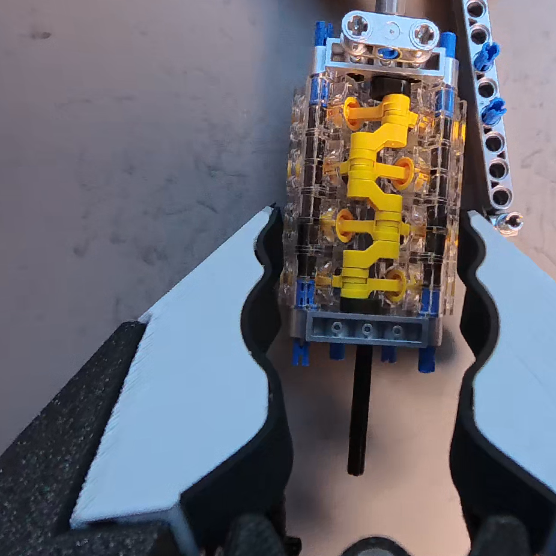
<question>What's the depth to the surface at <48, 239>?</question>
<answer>Depth: 0.168 meters.</answer>
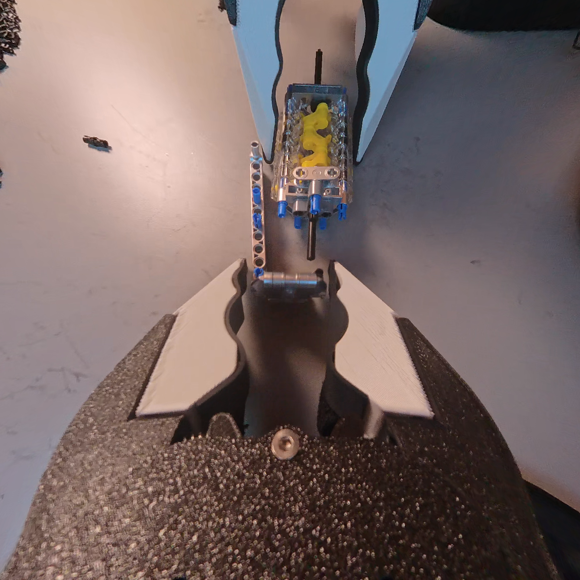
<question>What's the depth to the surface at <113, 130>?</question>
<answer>Depth: 0.178 meters.</answer>
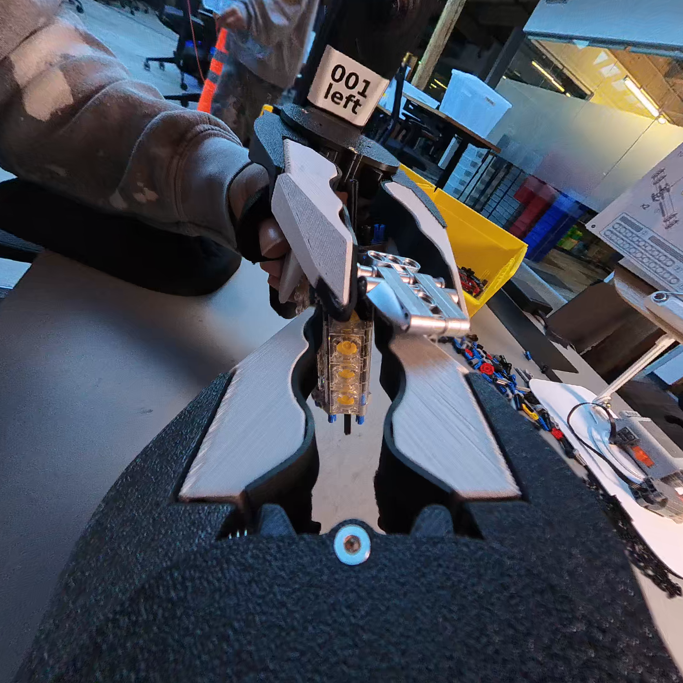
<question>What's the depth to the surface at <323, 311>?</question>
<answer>Depth: 0.128 meters.</answer>
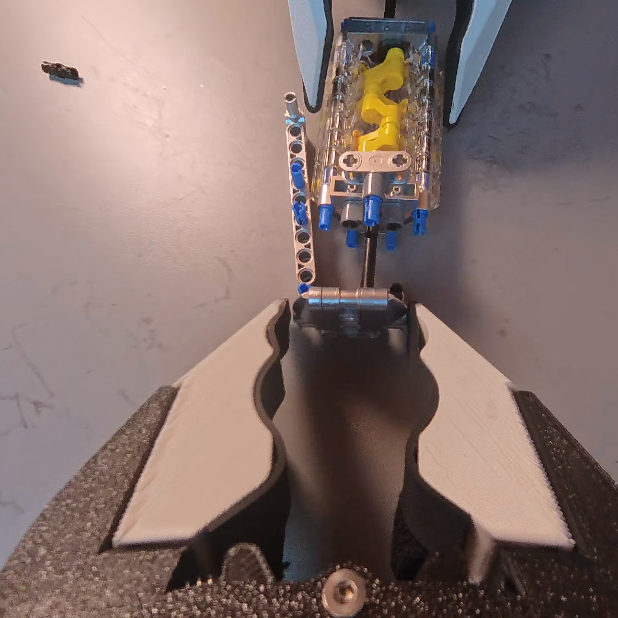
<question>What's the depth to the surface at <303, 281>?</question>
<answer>Depth: 0.153 meters.</answer>
